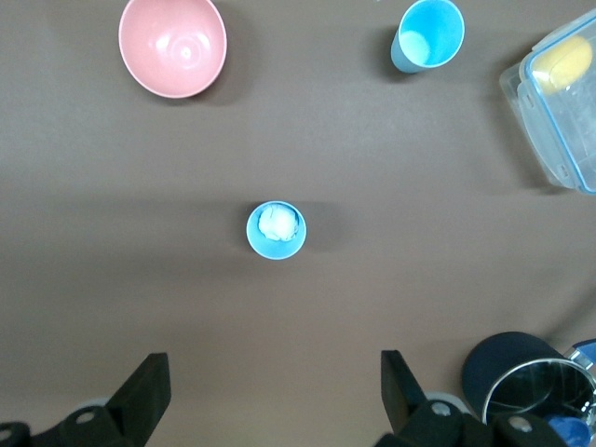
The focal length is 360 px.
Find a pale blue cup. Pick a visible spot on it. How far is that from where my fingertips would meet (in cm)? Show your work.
Where the fingertips would meet: pixel (276, 356), depth ≈ 16.4 cm
Pale blue cup: pixel (276, 250), depth ≈ 51.2 cm
Ahead = object depth - fingertip depth = 51.2 - 16.4 = 34.8 cm
Right of the fingertips ≈ -2.3 cm
Down from the fingertips ≈ -2.3 cm
Distance = sqrt(ahead^2 + right^2 + down^2) = sqrt(34.8^2 + (-2.3)^2 + (-2.3)^2) = 35.0 cm
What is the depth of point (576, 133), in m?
0.466
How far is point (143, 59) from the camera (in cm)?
47.1
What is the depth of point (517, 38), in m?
0.491
